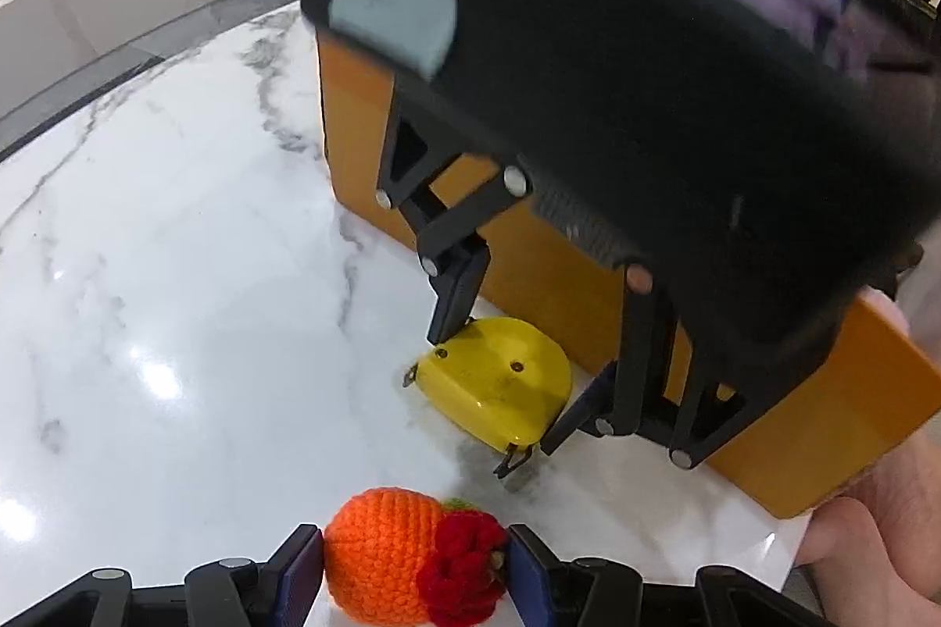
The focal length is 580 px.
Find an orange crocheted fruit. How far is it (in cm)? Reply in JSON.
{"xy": [377, 541], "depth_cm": 13.5}
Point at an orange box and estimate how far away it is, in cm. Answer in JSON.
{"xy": [877, 390], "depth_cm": 15.2}
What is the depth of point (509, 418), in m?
0.22
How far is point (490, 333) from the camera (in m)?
0.23
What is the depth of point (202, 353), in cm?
27.5
